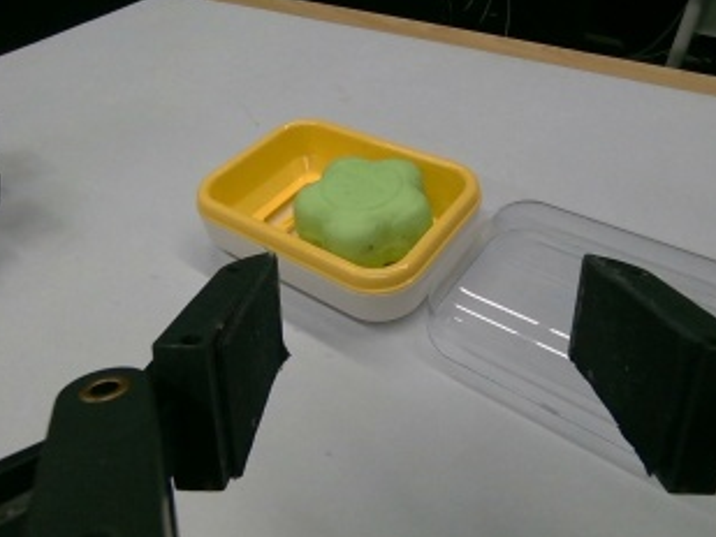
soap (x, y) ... (362,209)
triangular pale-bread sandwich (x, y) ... Not in this picture
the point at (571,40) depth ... 183cm
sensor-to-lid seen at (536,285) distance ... 24cm
